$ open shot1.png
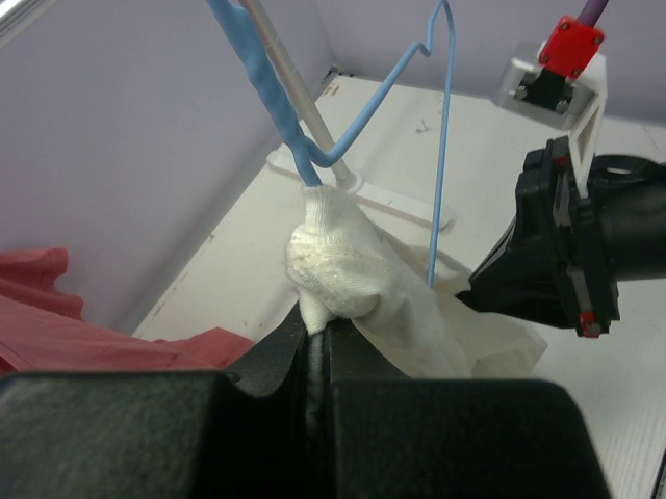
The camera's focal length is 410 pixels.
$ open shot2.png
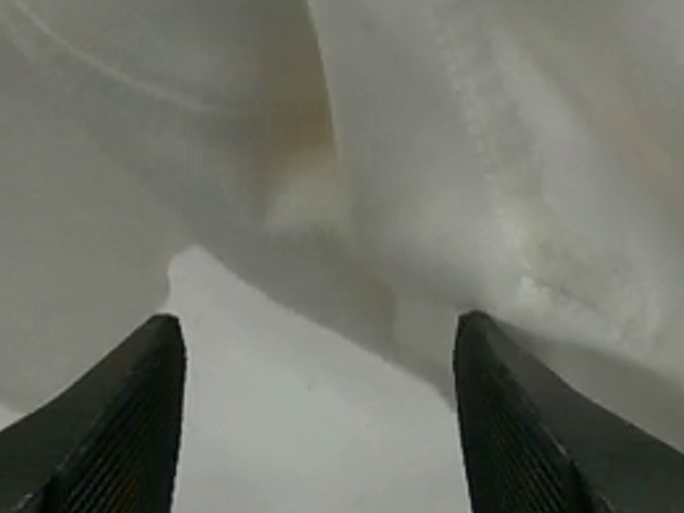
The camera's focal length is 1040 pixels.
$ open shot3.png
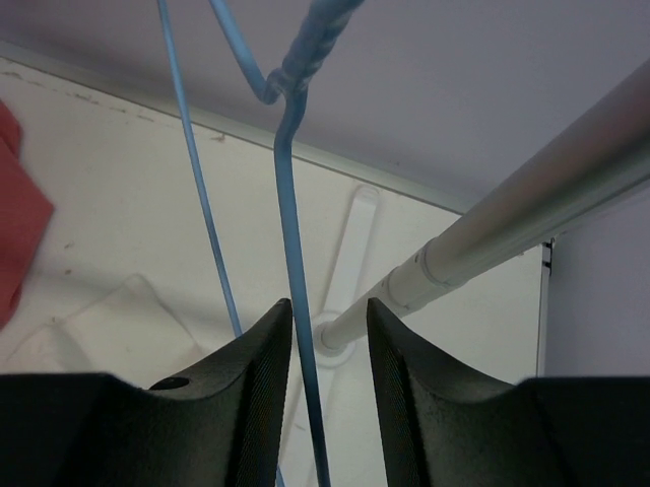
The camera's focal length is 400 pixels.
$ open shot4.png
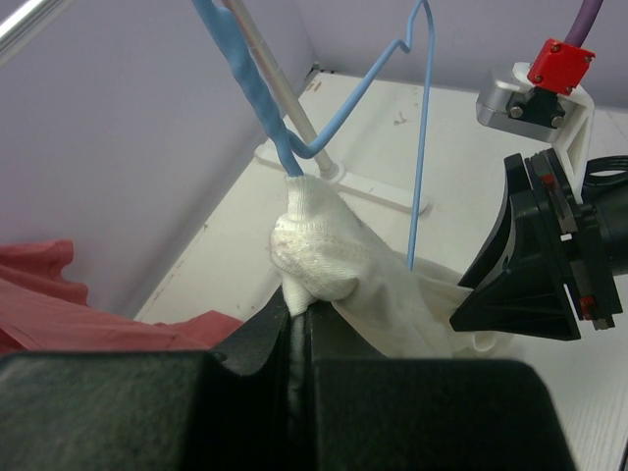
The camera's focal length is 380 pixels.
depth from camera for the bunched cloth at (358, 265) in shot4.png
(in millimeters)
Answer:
111
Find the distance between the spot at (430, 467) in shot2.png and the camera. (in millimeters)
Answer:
458
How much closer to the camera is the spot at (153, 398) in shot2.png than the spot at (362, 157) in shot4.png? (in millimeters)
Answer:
586
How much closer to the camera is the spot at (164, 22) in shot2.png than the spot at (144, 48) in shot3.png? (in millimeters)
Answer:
278
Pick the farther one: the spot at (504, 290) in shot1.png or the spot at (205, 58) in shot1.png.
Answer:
spot at (205, 58) in shot1.png
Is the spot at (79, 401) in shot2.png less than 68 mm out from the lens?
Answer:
No
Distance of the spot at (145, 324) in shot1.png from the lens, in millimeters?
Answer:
685
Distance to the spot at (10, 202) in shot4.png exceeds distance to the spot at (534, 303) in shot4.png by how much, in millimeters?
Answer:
275
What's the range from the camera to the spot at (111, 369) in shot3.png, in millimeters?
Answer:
377
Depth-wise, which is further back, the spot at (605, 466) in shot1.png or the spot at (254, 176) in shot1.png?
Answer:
spot at (254, 176) in shot1.png
